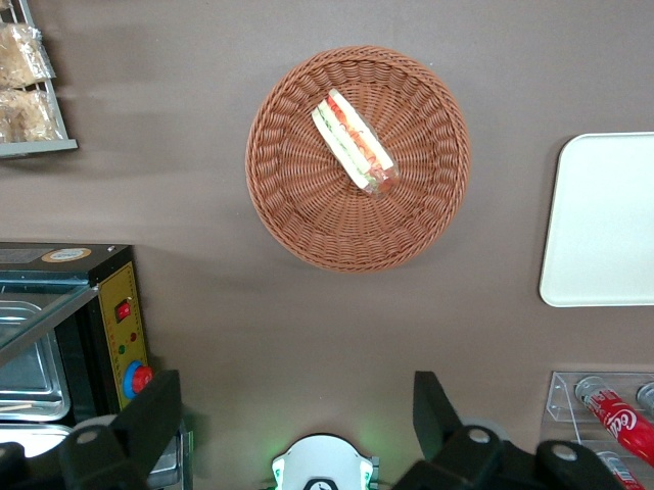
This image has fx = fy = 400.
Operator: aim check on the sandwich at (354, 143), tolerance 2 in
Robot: No.
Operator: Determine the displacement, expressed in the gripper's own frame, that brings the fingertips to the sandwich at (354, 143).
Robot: 1.7 in right, 4.9 in up, 12.8 in forward.
